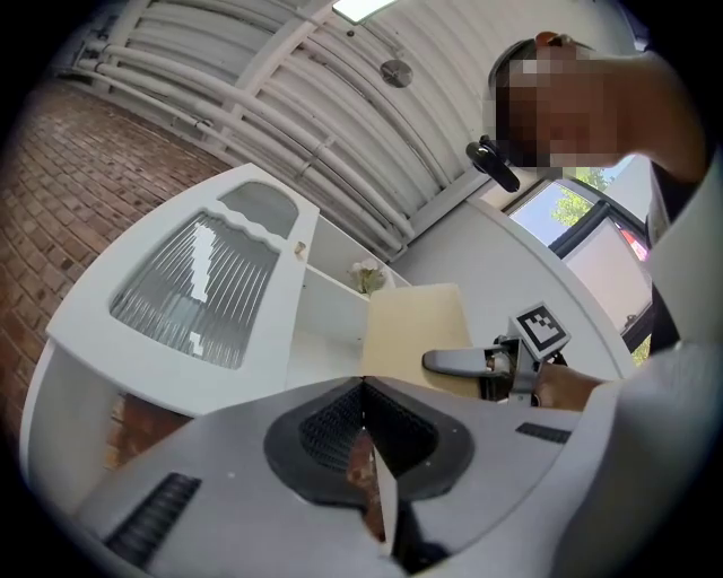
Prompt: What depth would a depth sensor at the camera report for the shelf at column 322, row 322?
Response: 22.6 inches

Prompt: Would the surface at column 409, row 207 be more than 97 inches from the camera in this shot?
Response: no

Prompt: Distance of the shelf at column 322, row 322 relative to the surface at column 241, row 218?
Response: 15.7 inches

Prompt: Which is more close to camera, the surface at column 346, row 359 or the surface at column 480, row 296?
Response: the surface at column 346, row 359

